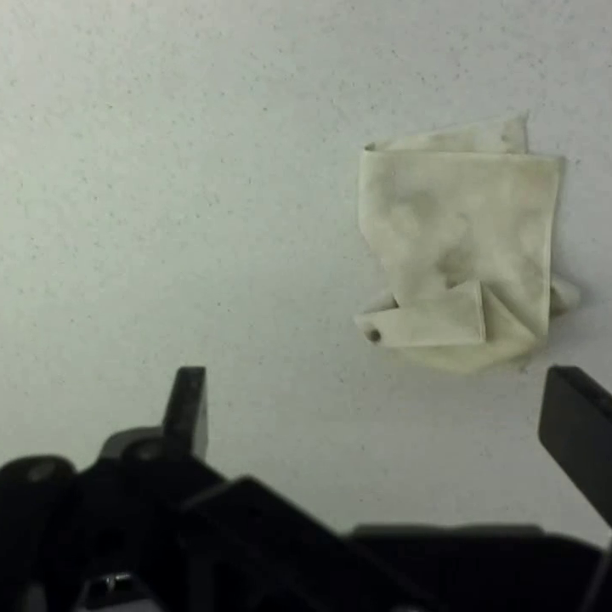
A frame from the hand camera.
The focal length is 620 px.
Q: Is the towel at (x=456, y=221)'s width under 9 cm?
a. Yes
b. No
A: b
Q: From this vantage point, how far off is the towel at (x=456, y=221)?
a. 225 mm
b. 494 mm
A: b
